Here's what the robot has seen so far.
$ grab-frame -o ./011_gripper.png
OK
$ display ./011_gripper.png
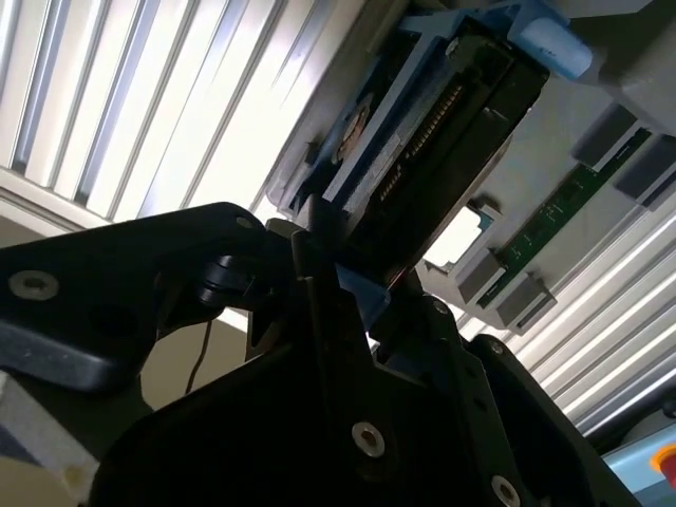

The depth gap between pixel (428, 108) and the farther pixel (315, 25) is 0.106 meters.
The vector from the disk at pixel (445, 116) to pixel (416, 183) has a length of 0.020 meters.
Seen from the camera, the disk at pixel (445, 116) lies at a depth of 0.115 meters.
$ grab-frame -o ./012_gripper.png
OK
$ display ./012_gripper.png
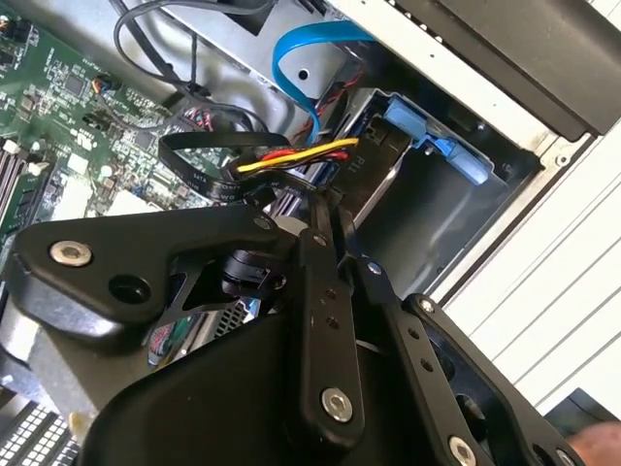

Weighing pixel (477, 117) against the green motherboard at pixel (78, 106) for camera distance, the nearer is pixel (477, 117).
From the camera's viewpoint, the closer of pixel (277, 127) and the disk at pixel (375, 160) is the disk at pixel (375, 160).
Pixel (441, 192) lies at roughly 0.213 meters from the camera.
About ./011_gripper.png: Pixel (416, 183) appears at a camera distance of 0.121 meters.
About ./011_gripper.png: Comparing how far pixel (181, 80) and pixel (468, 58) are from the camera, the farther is pixel (181, 80).
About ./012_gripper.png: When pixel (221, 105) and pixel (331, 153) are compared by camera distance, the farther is pixel (221, 105).
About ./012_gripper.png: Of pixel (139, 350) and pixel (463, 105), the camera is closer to pixel (139, 350).
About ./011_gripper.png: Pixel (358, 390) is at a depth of 0.073 meters.
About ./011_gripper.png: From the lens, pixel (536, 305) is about 0.278 meters away.
